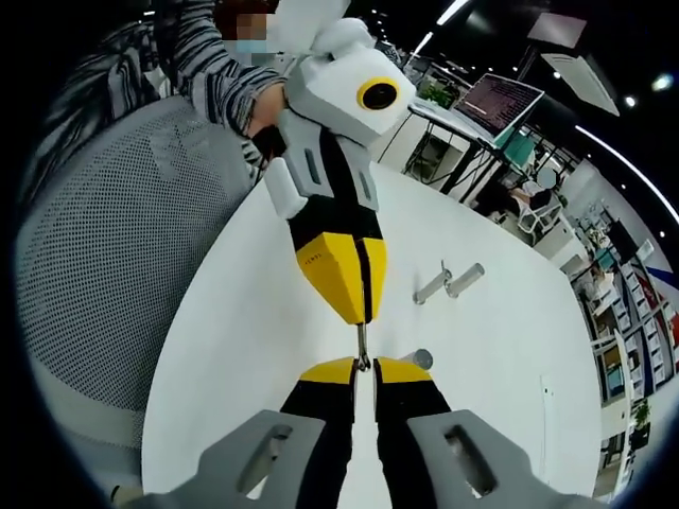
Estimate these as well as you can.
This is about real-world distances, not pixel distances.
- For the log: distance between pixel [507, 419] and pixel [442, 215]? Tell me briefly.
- Approximately 16.2 inches.
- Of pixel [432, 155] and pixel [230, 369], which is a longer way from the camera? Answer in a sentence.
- The farther one is pixel [432, 155].
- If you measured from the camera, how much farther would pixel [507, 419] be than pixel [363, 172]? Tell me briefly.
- 1.9 inches.
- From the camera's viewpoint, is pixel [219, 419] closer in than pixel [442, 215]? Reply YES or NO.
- YES
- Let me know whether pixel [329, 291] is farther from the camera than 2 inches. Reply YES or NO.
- YES
